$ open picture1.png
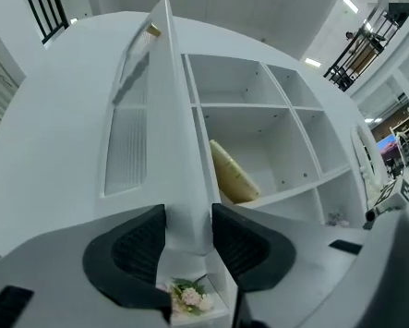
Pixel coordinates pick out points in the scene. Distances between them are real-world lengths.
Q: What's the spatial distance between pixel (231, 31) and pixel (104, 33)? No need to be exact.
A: roughly 152 centimetres
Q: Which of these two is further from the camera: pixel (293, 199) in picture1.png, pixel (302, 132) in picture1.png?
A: pixel (293, 199) in picture1.png
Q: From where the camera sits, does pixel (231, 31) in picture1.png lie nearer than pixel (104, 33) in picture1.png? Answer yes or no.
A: no
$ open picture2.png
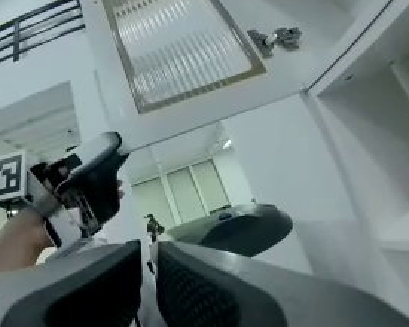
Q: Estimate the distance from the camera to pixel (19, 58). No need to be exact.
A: roughly 167 centimetres
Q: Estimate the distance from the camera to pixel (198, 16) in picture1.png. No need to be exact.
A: roughly 273 centimetres
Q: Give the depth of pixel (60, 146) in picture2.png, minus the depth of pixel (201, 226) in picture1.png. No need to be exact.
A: 289 centimetres
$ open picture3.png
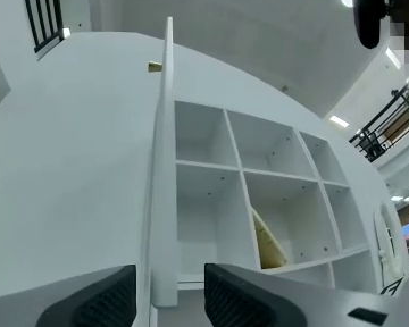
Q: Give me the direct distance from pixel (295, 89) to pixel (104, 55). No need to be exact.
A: roughly 535 centimetres
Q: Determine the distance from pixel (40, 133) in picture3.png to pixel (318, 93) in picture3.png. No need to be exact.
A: roughly 649 centimetres
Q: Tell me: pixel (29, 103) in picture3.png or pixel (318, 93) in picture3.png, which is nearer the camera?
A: pixel (29, 103) in picture3.png
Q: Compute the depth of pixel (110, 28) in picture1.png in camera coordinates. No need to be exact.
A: roughly 87 centimetres
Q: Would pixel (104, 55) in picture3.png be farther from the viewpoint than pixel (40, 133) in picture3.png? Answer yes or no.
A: yes
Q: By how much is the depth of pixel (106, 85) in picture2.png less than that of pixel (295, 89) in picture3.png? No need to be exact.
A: 467 centimetres
